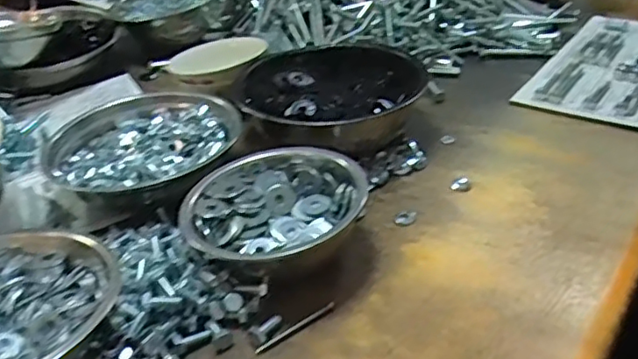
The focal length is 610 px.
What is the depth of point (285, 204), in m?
0.569
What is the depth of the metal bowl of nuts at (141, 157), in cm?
72.2
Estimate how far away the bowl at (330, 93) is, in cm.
78.5
